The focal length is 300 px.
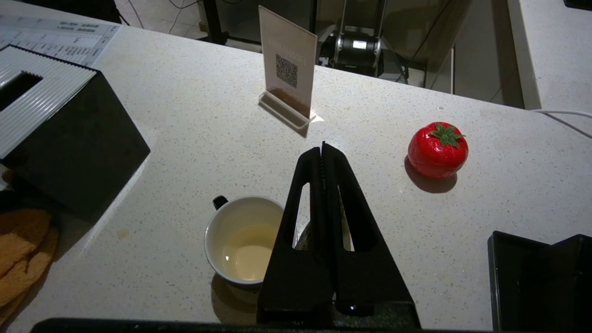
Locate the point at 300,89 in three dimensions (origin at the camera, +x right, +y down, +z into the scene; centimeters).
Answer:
(0.6, -12.0, 45.5)

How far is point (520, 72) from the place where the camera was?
0.623 m

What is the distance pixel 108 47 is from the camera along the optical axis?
0.606m

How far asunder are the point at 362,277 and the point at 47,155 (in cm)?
36.7

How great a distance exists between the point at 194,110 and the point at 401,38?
1528mm

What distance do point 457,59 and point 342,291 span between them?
4.428ft

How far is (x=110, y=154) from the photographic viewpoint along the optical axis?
389mm

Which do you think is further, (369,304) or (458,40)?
(458,40)

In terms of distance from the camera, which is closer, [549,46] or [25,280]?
[25,280]

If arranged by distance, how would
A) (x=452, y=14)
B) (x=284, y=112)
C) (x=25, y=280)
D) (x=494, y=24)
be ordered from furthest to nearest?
(x=452, y=14), (x=494, y=24), (x=284, y=112), (x=25, y=280)

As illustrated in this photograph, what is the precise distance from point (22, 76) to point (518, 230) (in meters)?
0.645

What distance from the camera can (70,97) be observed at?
316mm

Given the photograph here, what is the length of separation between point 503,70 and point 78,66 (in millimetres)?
891

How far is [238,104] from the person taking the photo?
20.48 inches

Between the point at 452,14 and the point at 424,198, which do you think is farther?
the point at 452,14

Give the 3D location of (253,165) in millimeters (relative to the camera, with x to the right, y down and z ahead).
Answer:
(-66, -3, 455)

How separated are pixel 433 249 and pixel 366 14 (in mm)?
1416

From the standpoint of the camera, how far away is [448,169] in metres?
0.399

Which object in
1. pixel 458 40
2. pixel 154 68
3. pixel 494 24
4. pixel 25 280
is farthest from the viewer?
pixel 458 40

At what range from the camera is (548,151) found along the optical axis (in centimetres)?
47.0

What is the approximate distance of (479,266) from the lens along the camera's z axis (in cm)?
37.4

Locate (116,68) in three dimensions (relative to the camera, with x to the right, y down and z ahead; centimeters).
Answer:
(-34.9, -19.2, 57.2)

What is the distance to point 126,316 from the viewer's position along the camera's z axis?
340 mm
